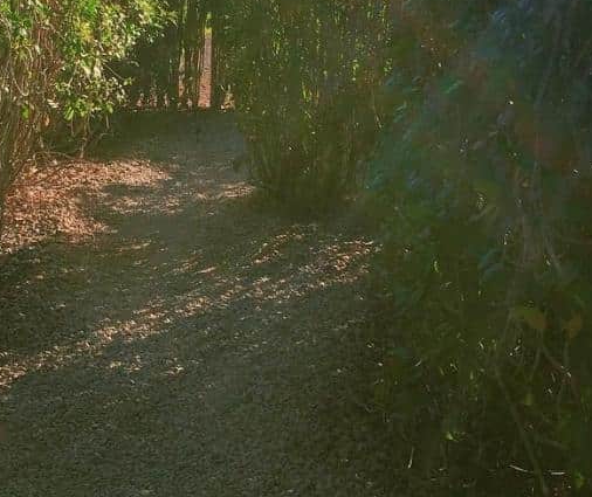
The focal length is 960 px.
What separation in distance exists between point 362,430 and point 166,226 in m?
2.95

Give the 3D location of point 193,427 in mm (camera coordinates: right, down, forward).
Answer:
(-402, 696, 3791)

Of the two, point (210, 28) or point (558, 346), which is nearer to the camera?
point (558, 346)

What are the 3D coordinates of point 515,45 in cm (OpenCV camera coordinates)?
(51, -48, 227)

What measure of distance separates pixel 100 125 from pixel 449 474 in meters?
6.73

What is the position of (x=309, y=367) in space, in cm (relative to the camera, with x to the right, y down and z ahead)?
(5, 50, 412)

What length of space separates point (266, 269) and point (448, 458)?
2476 millimetres

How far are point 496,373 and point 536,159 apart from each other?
61cm

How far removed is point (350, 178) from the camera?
20.1 ft

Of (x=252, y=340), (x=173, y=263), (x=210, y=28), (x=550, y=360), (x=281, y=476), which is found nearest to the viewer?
(x=550, y=360)

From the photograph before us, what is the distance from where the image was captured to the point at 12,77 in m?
4.72

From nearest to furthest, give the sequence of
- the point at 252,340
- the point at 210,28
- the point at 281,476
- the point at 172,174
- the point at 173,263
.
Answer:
the point at 281,476
the point at 252,340
the point at 173,263
the point at 172,174
the point at 210,28

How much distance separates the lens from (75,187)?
23.1 feet

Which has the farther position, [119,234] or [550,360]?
[119,234]

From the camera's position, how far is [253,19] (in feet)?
20.2

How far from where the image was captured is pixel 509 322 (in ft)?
8.04

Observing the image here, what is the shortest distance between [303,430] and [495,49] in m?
1.87

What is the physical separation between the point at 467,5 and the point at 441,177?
1.55 ft

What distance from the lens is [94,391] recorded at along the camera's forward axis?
4069 mm

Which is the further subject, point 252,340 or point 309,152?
point 309,152

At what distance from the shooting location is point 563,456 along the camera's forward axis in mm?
2721

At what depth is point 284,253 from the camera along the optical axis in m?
5.60

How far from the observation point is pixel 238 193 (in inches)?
279
